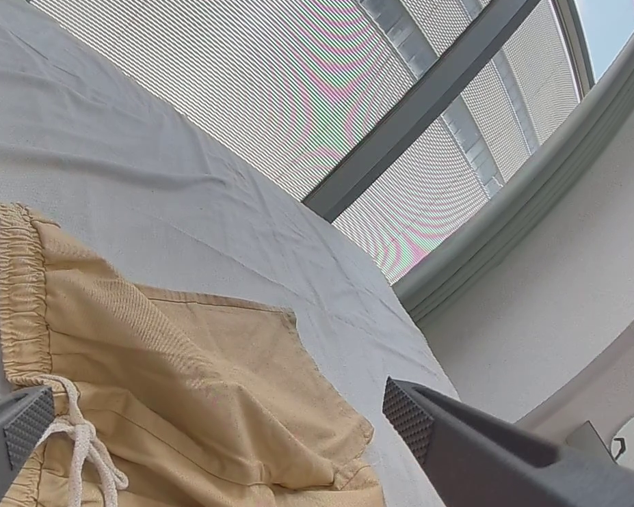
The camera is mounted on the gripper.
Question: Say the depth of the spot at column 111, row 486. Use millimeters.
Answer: 165 mm

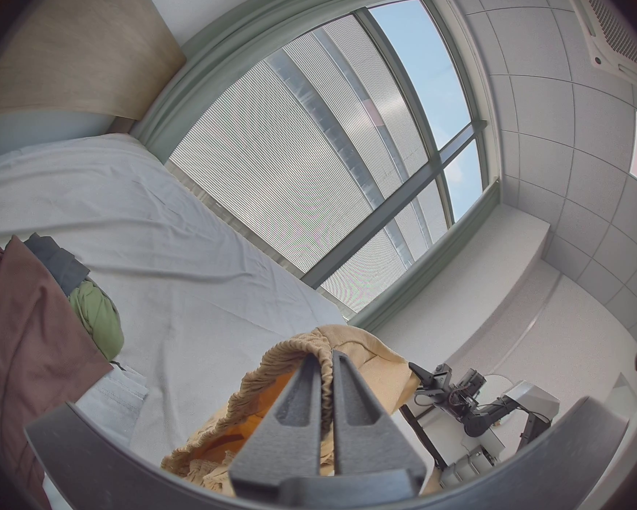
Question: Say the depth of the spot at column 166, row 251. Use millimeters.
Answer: 467 mm

